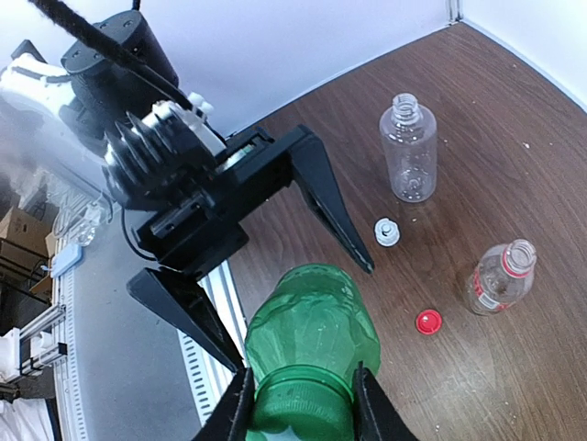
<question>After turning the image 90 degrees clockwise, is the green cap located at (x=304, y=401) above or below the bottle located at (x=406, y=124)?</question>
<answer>above</answer>
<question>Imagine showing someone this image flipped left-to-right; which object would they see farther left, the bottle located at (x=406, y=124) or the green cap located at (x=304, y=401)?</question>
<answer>the bottle</answer>
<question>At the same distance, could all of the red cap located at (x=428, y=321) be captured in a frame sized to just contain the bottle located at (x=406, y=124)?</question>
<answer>yes</answer>
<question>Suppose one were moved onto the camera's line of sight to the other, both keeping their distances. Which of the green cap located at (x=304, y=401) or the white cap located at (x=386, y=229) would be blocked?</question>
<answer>the white cap</answer>
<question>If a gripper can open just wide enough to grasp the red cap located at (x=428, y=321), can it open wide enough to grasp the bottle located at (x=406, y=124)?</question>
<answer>no</answer>
